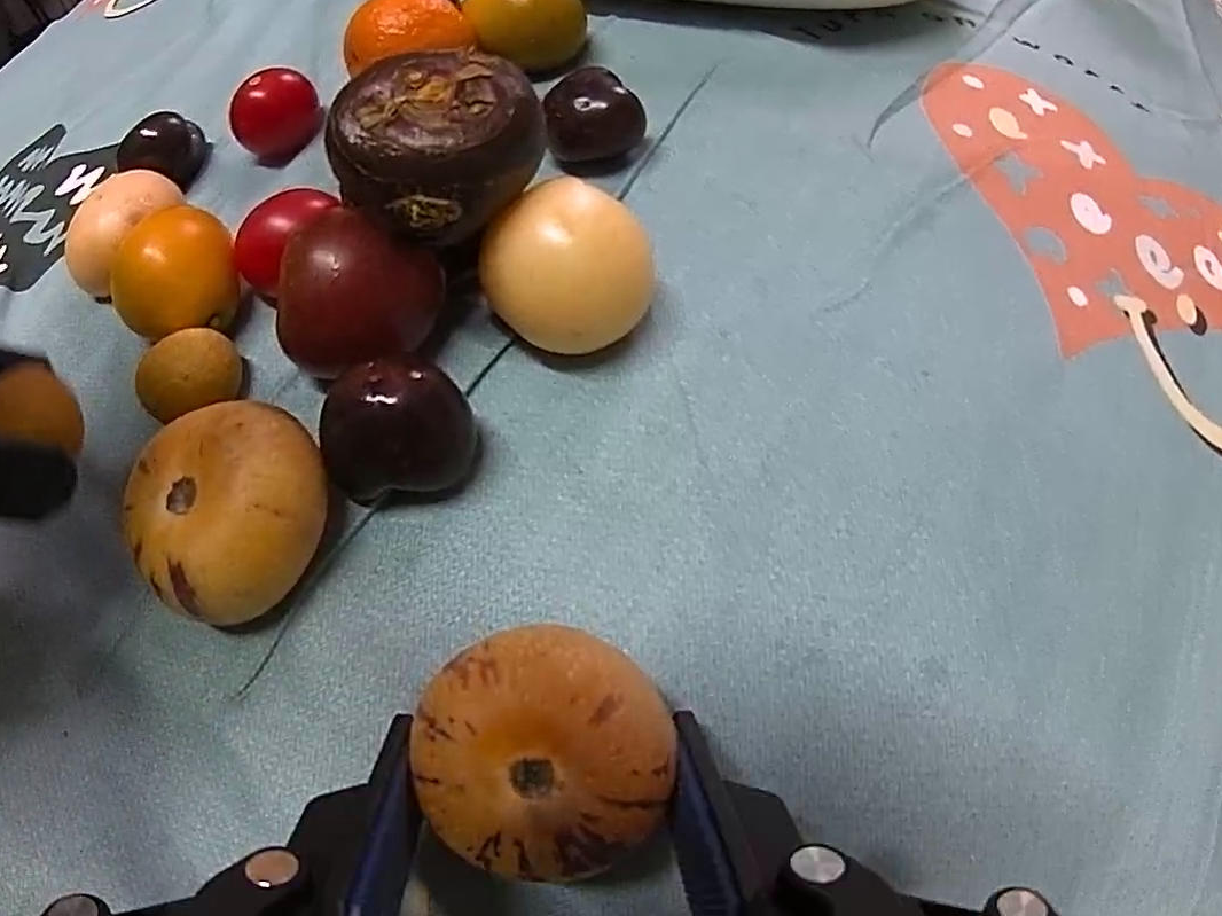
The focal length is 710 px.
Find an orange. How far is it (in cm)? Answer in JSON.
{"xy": [400, 21], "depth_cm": 16.7}
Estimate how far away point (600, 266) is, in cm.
13.4
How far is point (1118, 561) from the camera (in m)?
0.124
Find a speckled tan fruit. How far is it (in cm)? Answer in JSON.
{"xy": [541, 735], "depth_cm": 9.6}
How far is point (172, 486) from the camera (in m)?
0.123
